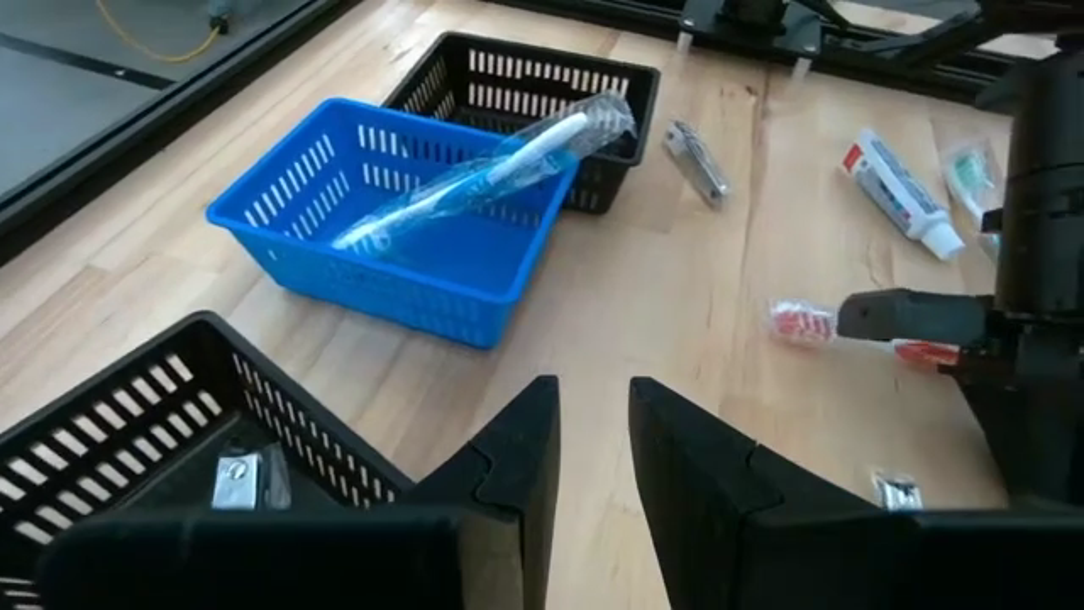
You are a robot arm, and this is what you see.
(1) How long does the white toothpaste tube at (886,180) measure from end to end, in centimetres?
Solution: 10.0 centimeters.
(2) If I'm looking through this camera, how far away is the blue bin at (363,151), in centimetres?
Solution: 32.8 centimeters.
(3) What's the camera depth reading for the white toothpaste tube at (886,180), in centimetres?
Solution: 36.5 centimeters.
